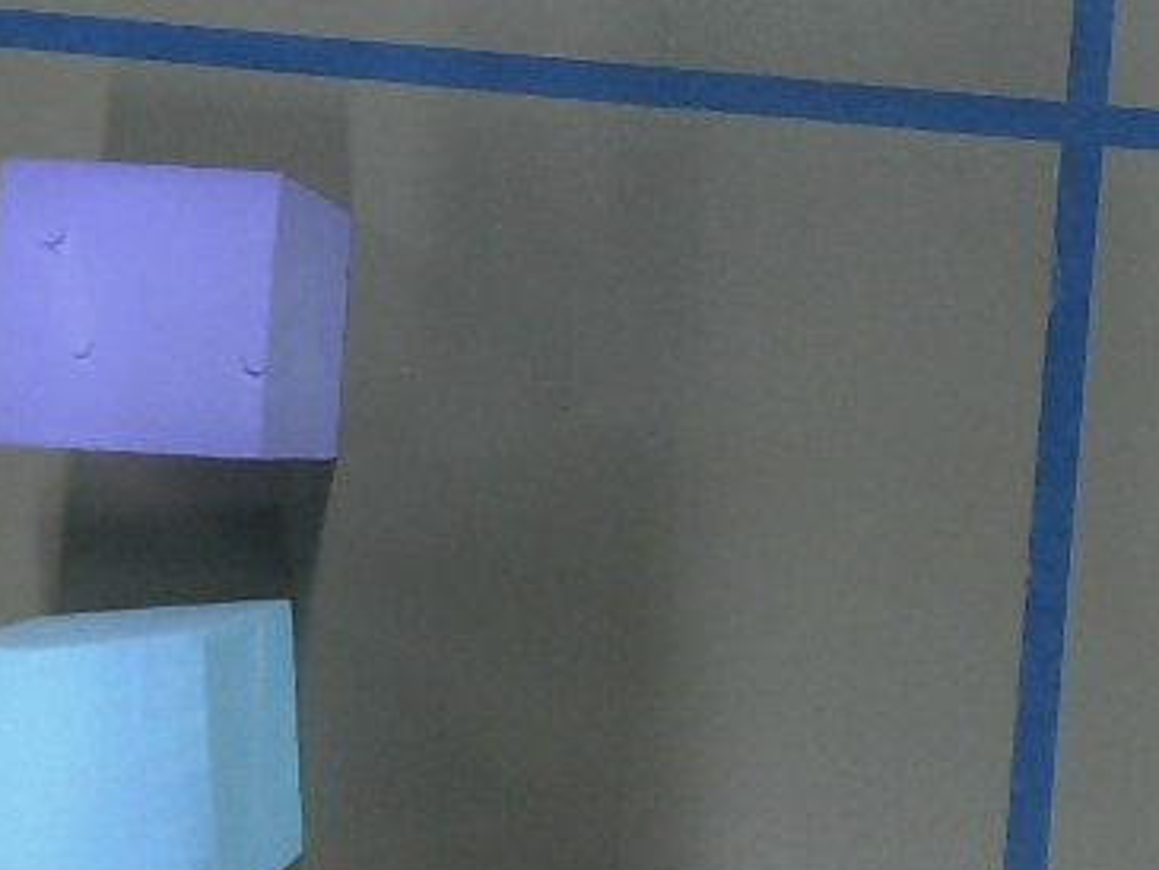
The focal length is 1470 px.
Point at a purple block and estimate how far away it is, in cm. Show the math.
Pixel: (154, 306)
Endpoints: (154, 454), (173, 165)
Apparent size = sqrt((173 - 154)^2 + (454 - 165)^2) = 290 px
Physical size ≈ 6.1 cm
Distance from the camera = focal length * physical size / apparent size = 1470 * 6.1 / 290 = 30.9 cm
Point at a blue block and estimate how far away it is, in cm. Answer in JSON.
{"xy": [100, 773], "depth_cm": 28.6}
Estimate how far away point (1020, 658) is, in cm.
35.2
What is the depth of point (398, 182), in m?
0.370
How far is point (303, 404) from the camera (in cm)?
33.4
